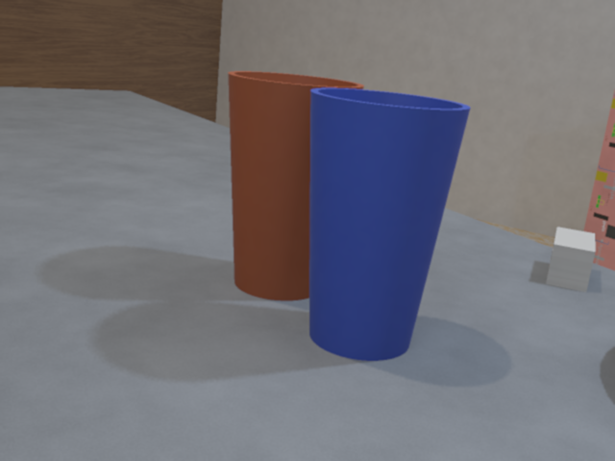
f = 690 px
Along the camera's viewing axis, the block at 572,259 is 40.5 cm out.
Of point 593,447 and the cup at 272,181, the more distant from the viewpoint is the cup at 272,181.
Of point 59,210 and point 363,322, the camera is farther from point 59,210.
